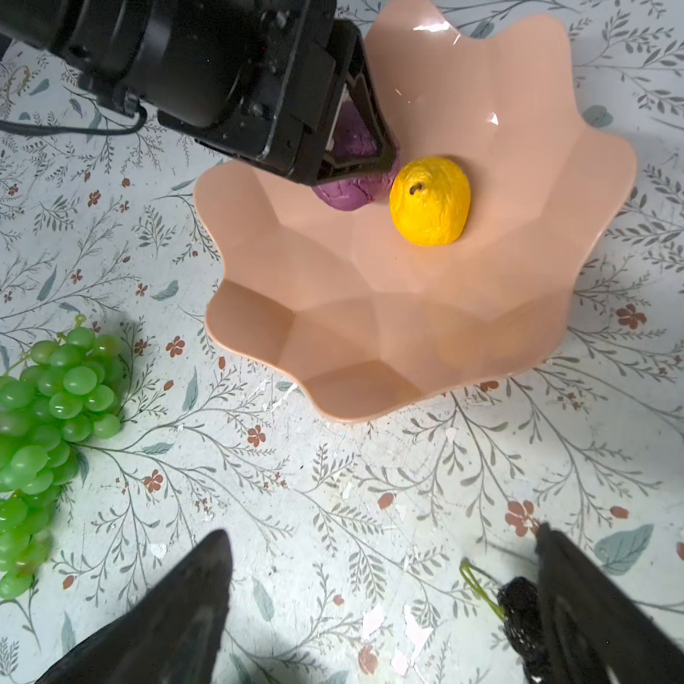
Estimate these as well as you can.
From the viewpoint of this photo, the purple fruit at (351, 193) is 0.24 m away.
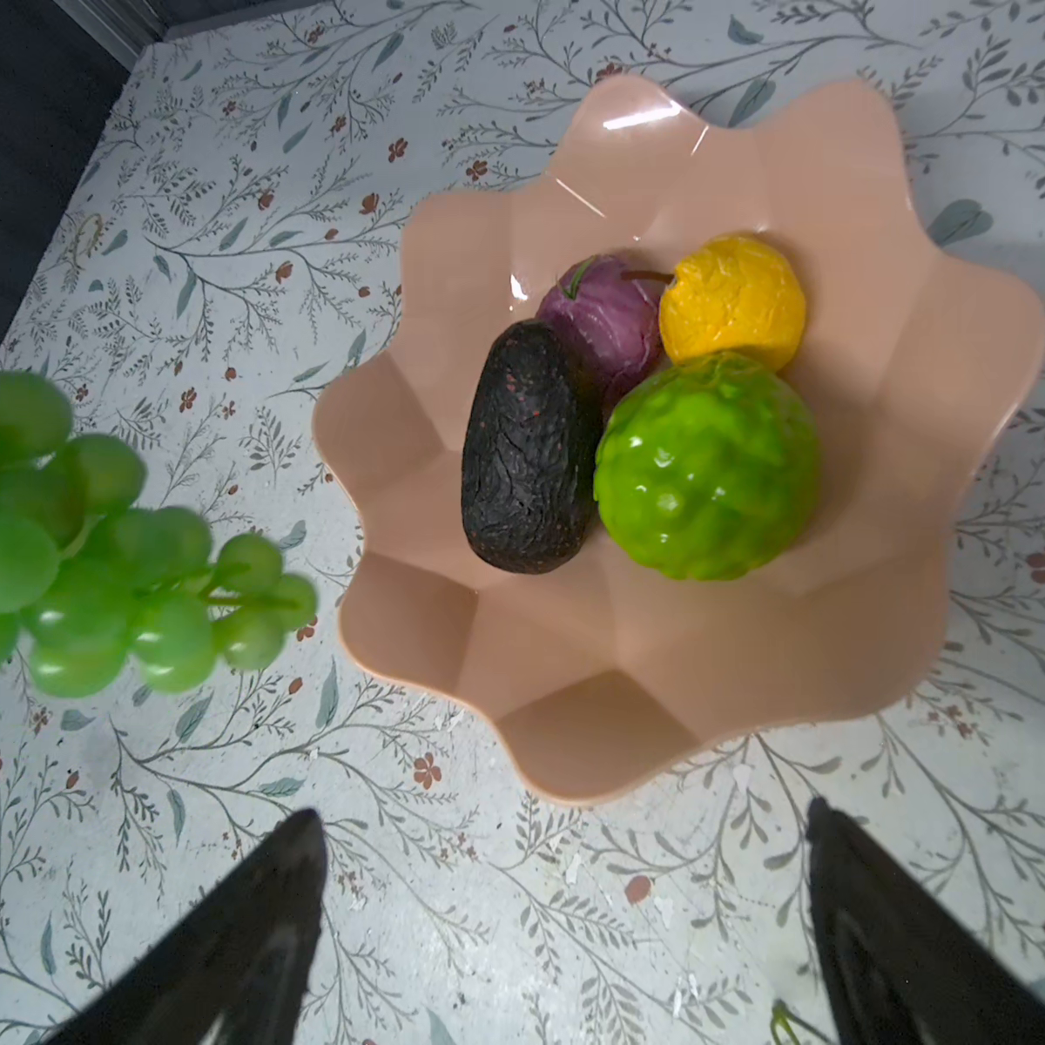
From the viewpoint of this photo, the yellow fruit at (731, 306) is 0.20 m away.
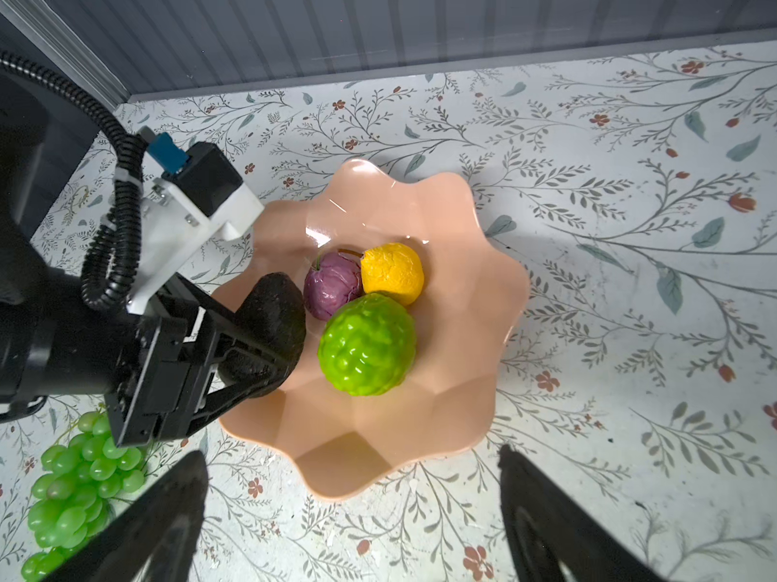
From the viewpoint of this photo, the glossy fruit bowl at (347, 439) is 0.24 m away.
